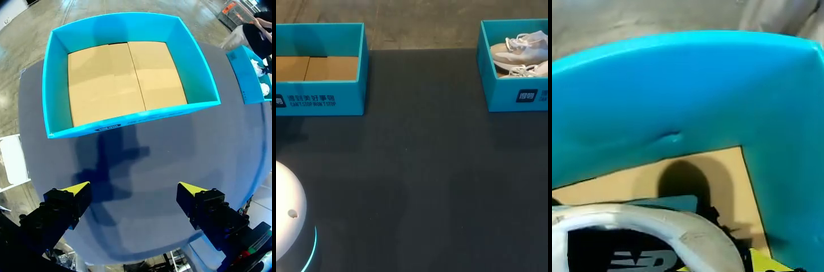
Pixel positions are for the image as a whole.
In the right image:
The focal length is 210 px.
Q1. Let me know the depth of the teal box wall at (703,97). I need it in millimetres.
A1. 116mm

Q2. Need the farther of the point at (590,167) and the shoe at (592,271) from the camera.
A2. The point at (590,167)

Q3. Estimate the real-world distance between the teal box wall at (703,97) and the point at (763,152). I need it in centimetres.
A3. 7.9cm

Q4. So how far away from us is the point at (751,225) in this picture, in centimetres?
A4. 18.6cm

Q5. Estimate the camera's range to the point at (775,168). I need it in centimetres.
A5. 14.8cm

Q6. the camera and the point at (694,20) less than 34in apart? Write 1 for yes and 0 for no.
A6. 0

